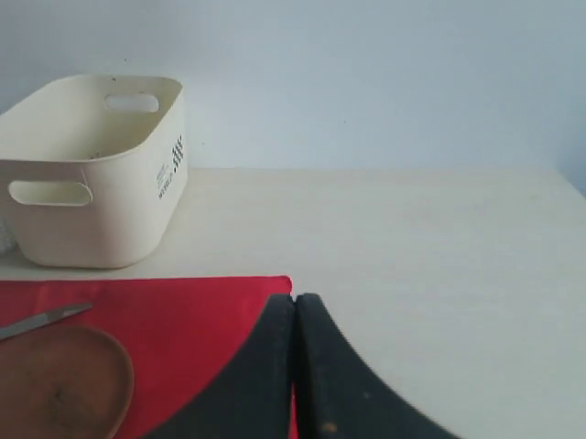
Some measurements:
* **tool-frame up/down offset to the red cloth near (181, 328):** down 7.5 inches
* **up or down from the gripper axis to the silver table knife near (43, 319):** down
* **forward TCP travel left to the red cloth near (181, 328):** 10.2 inches
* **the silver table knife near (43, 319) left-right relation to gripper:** left
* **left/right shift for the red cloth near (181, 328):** left 4.0 inches
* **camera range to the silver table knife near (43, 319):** 17.2 inches
